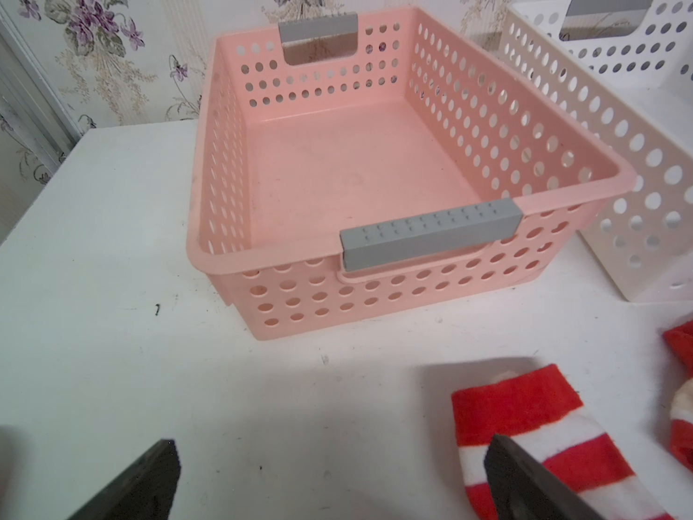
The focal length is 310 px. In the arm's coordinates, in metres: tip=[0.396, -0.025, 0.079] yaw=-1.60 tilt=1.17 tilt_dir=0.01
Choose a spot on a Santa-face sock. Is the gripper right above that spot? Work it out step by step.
Santa-face sock: at (531, 409)
Spot straight below the gripper: (348, 491)
Offset right in the image: about 0.088 m
Offset up in the image: about 0.027 m
Image right, in the arm's axes = (cos(yaw), sin(yaw)) = (cos(-1.60), sin(-1.60)) = (-0.029, -1.000)
Image up, in the arm's axes = (-sin(yaw), cos(yaw)) = (1.000, -0.029)
Move = offset right * image right + offset up * image up = 0.088 * (-0.029, -1.000) + 0.027 * (1.000, -0.029) = (0.024, -0.089) m
Target = tip + move = (0.396, -0.025) + (0.024, -0.089) = (0.420, -0.114) m
Distance to move = sqrt(0.024^2 + (-0.089)^2) = 0.092 m
Lined up (within 0.02 m)? 0.092 >= 0.02, so no
